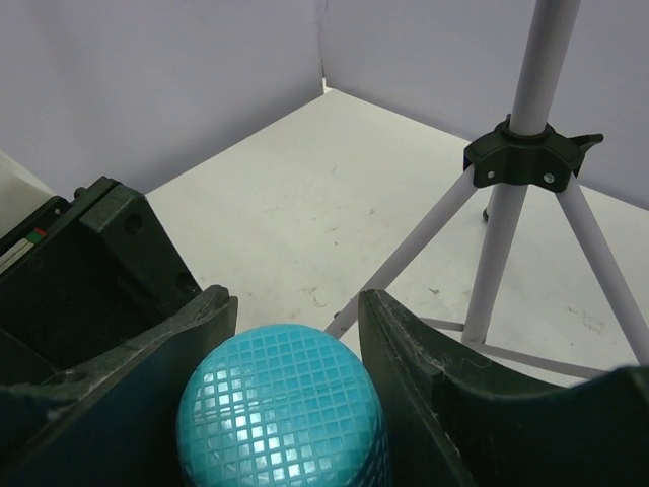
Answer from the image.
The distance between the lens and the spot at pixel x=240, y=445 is 0.072 m.
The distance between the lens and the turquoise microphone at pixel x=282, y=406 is 0.076 m.
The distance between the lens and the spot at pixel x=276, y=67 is 0.803 m.
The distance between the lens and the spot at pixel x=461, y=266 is 0.528 m.
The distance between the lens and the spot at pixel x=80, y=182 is 0.649 m.
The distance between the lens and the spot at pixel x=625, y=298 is 0.270 m.
